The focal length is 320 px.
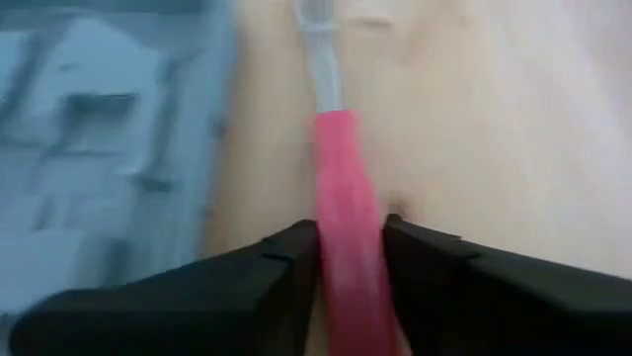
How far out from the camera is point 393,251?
0.088 meters

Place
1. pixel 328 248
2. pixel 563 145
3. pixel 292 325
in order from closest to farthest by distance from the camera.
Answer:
1. pixel 292 325
2. pixel 328 248
3. pixel 563 145

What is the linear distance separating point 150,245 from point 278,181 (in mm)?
44

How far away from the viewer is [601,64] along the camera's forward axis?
0.128 metres

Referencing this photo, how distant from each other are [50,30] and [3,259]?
96 mm

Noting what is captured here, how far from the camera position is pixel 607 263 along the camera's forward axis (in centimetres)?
9.7

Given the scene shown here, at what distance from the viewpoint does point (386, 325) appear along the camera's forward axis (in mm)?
87

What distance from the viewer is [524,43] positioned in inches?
5.20

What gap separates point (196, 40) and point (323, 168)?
80 mm

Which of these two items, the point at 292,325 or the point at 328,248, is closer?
the point at 292,325

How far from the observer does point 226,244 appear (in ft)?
0.327

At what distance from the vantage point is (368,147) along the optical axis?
112 millimetres

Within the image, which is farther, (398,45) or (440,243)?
(398,45)

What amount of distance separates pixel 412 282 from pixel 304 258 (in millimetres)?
28

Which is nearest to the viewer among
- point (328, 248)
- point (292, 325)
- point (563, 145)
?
point (292, 325)

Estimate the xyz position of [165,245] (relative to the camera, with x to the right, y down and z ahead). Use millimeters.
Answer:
(-45, 20, 95)

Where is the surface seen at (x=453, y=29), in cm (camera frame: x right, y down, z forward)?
(5.8, -6.3, 13.4)

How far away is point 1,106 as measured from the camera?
0.112 metres

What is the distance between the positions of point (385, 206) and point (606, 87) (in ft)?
0.339

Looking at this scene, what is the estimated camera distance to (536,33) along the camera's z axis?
0.135 metres

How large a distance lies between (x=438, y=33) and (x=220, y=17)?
0.295ft

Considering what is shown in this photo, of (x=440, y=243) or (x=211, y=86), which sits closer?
(x=440, y=243)

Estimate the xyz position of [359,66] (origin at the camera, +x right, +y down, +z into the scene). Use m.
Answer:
(0.017, -0.044, 0.126)
